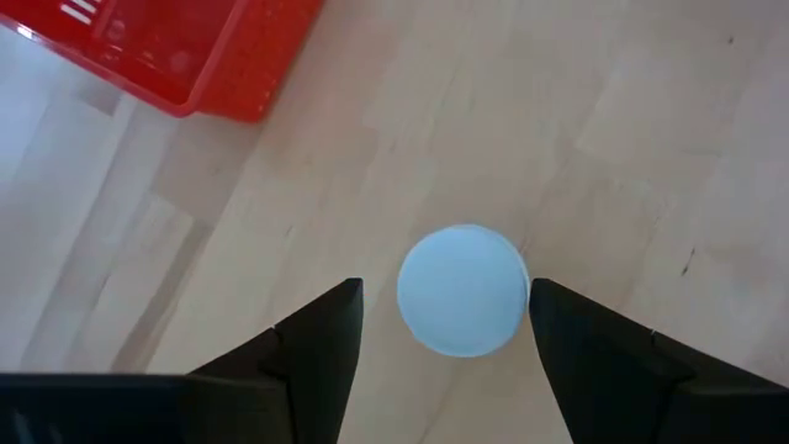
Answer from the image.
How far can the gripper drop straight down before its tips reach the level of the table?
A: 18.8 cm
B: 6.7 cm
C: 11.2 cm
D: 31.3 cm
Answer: B
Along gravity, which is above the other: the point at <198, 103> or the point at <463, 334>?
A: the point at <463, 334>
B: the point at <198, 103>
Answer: A
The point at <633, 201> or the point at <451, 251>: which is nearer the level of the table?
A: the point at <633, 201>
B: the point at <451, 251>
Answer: A
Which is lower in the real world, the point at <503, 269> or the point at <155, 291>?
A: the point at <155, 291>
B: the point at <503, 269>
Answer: A
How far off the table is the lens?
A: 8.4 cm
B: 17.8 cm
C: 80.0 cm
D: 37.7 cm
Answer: B
